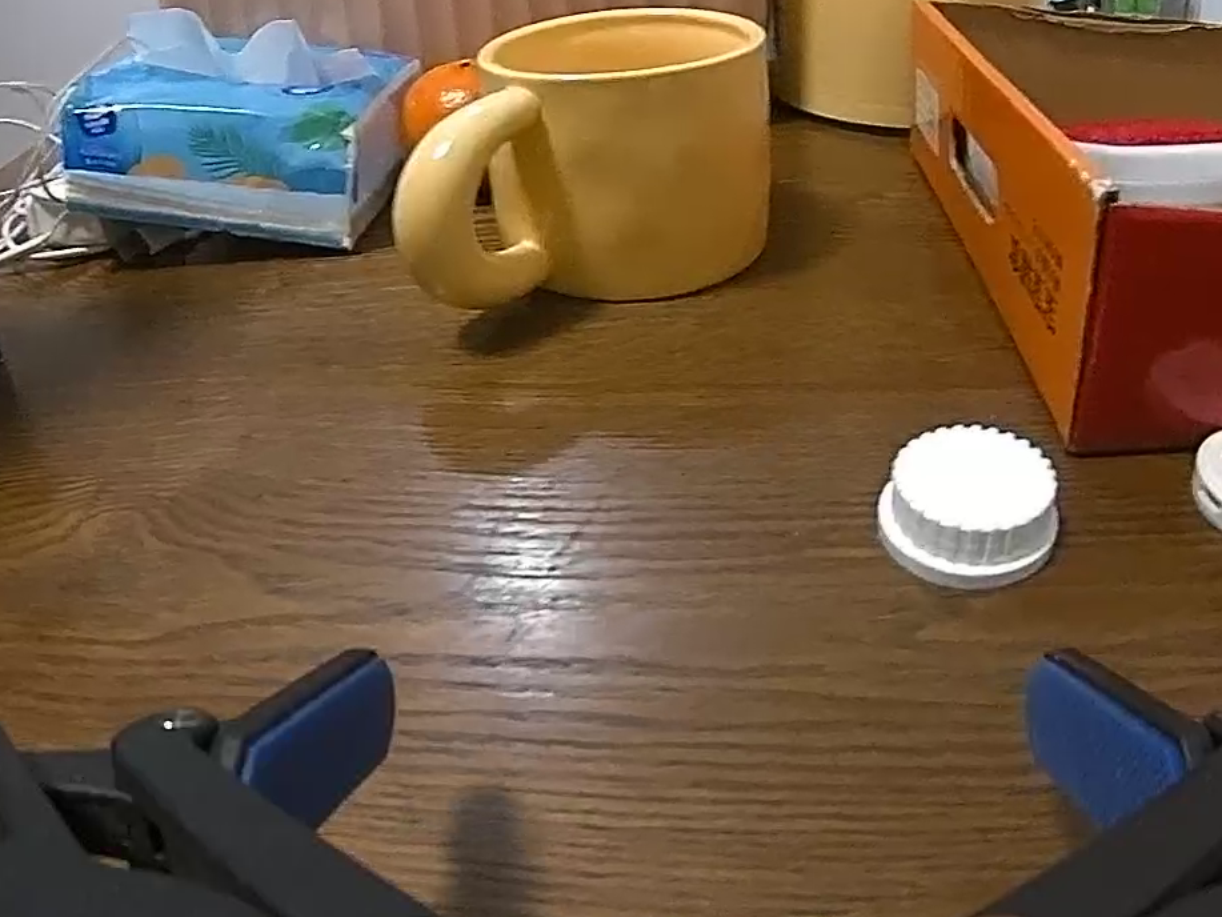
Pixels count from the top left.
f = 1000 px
Is the orange-edged cardboard box near (1158, 327) more or less of a hazard to an arm working on the right side of the view than to one on the left? More
If the centre marker had to be moved to sit on the orange-edged cardboard box near (1158, 327), should the marker go left or right? Right
